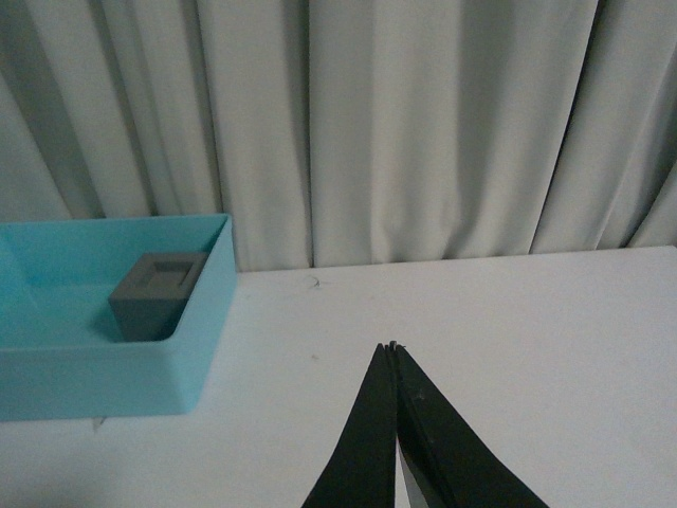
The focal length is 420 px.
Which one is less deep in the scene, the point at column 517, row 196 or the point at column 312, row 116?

The closer one is the point at column 312, row 116.

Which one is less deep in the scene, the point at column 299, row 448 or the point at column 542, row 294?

The closer one is the point at column 299, row 448.

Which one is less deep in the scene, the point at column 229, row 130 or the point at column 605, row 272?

The closer one is the point at column 229, row 130.

